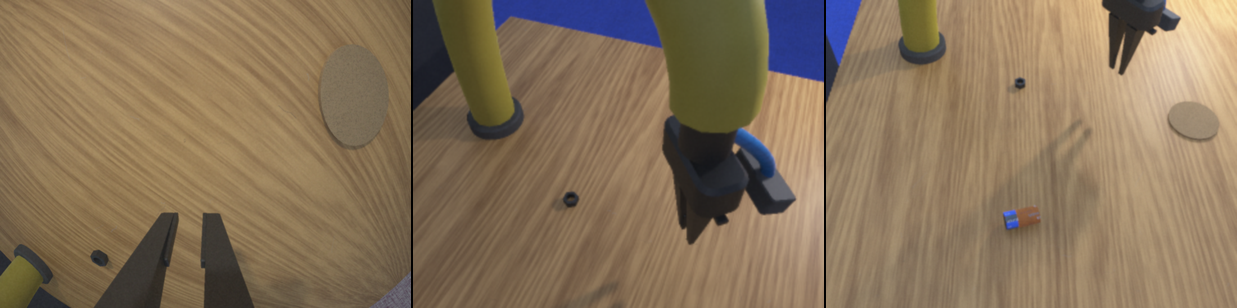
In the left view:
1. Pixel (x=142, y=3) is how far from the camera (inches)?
4.1 in
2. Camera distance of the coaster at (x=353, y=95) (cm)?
12.0 cm
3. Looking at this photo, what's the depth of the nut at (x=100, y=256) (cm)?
17.7 cm
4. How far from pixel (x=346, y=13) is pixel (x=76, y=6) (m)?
0.228 m
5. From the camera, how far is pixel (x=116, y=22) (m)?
0.109 m
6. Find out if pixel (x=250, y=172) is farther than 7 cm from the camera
Yes
